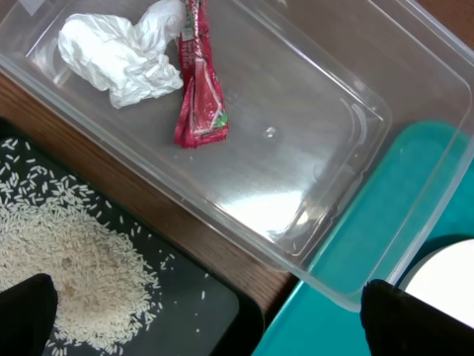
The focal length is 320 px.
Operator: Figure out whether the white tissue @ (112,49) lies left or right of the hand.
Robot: left
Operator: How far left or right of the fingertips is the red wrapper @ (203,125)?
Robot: left: 0.2in
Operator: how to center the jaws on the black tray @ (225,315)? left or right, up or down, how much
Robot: right: 0.5in, down: 6.2in
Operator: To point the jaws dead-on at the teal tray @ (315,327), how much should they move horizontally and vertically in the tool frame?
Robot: right: 3.8in, down: 6.9in
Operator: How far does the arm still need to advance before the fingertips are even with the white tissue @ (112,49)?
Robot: 6.5in
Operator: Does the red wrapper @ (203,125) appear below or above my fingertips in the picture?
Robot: above
